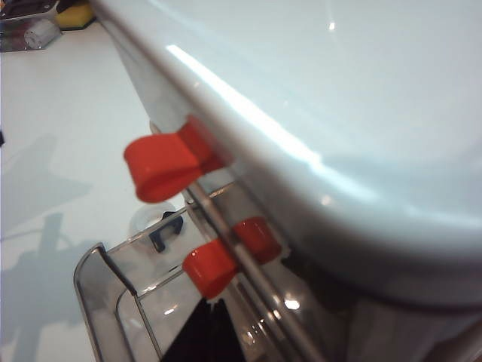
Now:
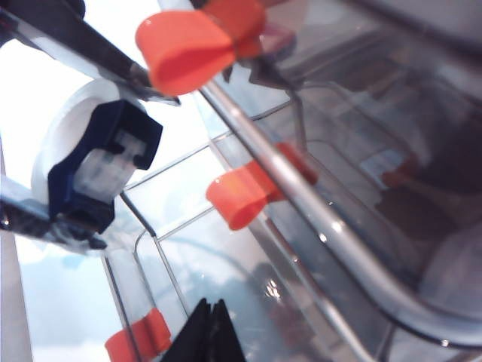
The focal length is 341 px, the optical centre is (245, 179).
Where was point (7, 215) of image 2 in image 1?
moved
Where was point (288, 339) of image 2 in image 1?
out of view
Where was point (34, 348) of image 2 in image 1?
out of view
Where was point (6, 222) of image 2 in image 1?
moved
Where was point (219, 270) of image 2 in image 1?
hidden
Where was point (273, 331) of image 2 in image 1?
out of view
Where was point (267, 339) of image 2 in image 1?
out of view
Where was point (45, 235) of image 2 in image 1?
moved
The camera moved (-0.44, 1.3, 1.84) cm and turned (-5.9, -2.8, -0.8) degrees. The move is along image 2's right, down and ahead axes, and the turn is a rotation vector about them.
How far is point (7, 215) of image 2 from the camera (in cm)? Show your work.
Same point in image 1: it moved, so can't triangulate
Estimated depth ≈ 9.8 cm
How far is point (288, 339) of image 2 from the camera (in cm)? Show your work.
Same point in image 1: out of view, so can't triangulate
Estimated depth ≈ 23.2 cm
